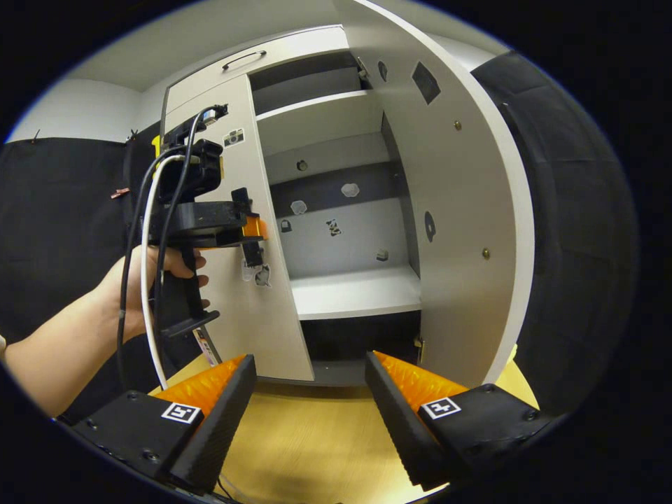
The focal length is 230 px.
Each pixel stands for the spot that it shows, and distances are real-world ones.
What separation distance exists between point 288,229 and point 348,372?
48.7 centimetres

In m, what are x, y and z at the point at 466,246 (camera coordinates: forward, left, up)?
(0.158, -0.105, 0.006)

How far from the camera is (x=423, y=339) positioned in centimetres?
35.5

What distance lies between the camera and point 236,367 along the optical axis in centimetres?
11.6

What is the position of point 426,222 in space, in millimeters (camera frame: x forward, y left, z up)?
(273, -119, 43)

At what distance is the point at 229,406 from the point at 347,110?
560 mm

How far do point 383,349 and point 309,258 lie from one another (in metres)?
0.37

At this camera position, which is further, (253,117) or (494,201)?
(253,117)

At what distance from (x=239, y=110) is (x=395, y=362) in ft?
1.55

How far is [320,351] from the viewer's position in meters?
0.57

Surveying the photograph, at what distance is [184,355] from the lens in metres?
0.83

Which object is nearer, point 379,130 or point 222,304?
point 222,304

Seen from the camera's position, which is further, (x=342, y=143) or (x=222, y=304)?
(x=342, y=143)

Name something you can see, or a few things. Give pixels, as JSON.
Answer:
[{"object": "handle", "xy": [244, 55]}]

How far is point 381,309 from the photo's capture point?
0.39 meters

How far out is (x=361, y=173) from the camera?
60.3cm

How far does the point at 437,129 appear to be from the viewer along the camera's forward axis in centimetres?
14.8

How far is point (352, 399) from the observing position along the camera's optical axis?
0.48 metres
